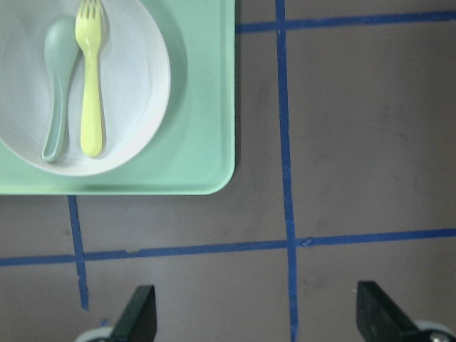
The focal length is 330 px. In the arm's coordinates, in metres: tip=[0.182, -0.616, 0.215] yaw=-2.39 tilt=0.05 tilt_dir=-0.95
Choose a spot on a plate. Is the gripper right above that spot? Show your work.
Plate: pixel (135, 78)
Going straight down, the gripper lands at: (240, 212)
Gap right in the image ≈ -0.109 m
Gap up in the image ≈ 0.150 m
Image right, in the arm's axes = (cos(yaw), sin(yaw)) = (cos(-2.39), sin(-2.39)) = (-0.731, -0.683)
Image up, in the arm's axes = (-sin(yaw), cos(yaw)) = (0.683, -0.731)
Move = gap right · image right + gap up · image up = -0.109 · (-0.731, -0.683) + 0.150 · (0.683, -0.731) = (0.182, -0.035) m
Target = tip + move = (0.182, -0.616) + (0.182, -0.035) = (0.364, -0.651) m
Distance to move = √(0.182² + (-0.035)²) = 0.185 m
Lined up (within 0.02 m)? 0.185 ≥ 0.02, so no
